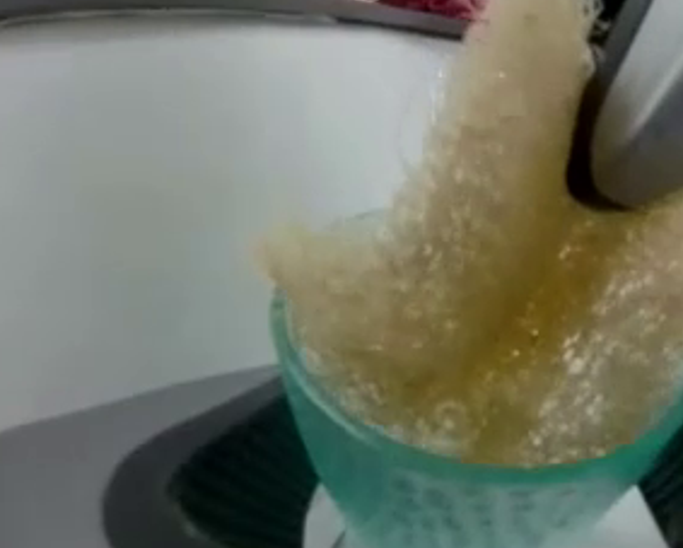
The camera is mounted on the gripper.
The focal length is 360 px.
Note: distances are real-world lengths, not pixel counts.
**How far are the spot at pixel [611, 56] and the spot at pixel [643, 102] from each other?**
~1.4 centimetres

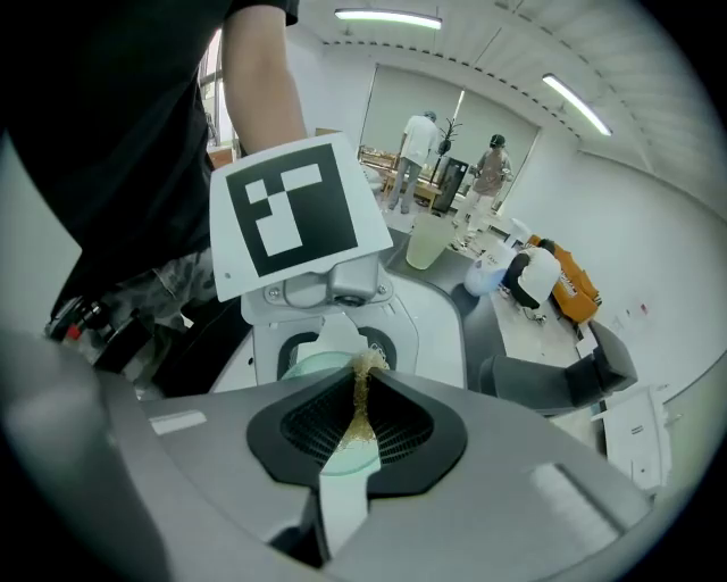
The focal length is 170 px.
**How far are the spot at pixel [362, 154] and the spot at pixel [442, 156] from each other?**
~159.7 centimetres

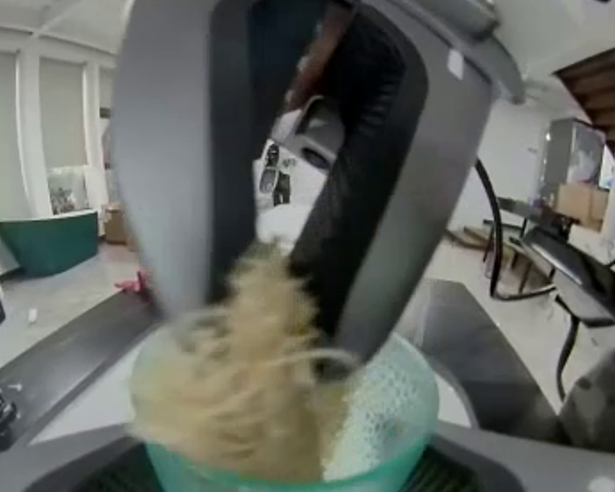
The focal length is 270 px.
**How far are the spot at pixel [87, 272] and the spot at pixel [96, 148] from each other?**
~203.2 centimetres

